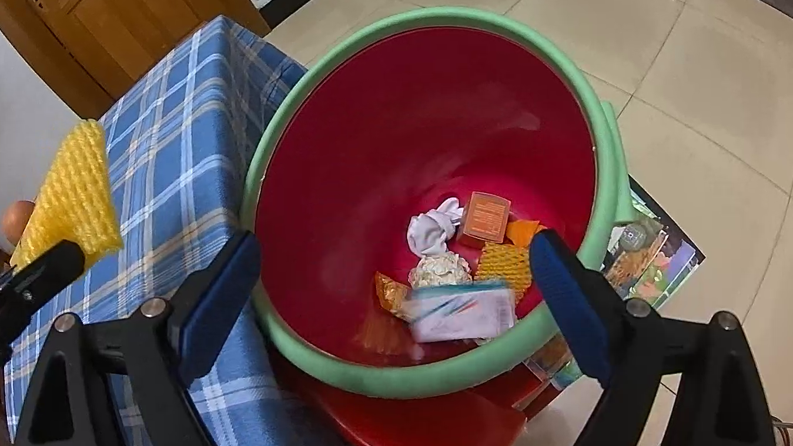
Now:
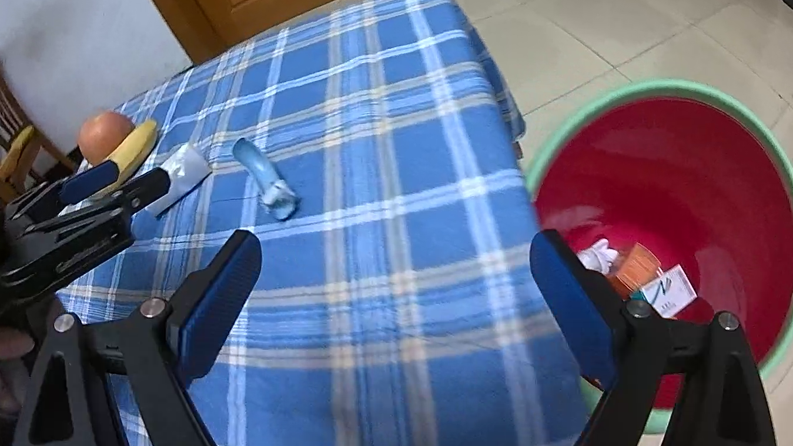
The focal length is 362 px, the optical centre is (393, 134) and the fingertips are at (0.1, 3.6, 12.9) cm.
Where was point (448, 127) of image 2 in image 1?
[184, 137]
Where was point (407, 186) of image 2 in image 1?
[157, 190]
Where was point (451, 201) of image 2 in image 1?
[174, 193]
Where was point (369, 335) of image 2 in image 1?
[133, 304]
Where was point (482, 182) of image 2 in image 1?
[192, 172]
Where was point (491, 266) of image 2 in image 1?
[189, 235]
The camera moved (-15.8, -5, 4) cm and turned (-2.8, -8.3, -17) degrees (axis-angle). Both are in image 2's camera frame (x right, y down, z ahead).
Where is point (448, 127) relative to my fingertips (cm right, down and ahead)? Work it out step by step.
In image 1: (184, 137)
Lens distortion: too large to triangulate
Estimated depth ≈ 23.6 cm
Right of the camera = (x - centre x) × depth / focal length = (448 - 393) × 23.6 / 362 = 3.6 cm
Down from the camera = (y - centre y) × depth / focal length = (127 - 134) × 23.6 / 362 = -0.5 cm
Offset = (right, down, depth) - fingertips = (3.6, -0.5, 23.6) - (0.1, 3.6, 12.9) = (3.5, -4.1, 10.7) cm
Would the fingertips close on that exact spot? no
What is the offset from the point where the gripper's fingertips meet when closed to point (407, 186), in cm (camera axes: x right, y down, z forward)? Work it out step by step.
In image 1: (157, 190)
Lens distortion: too large to triangulate
Estimated depth ≈ 21.7 cm
Right of the camera = (x - centre x) × depth / focal length = (407 - 393) × 21.7 / 362 = 0.8 cm
Down from the camera = (y - centre y) × depth / focal length = (186 - 134) × 21.7 / 362 = 3.1 cm
Offset = (right, down, depth) - fingertips = (0.8, 3.1, 21.7) - (0.1, 3.6, 12.9) = (0.7, -0.5, 8.8) cm
Would the fingertips close on that exact spot? no
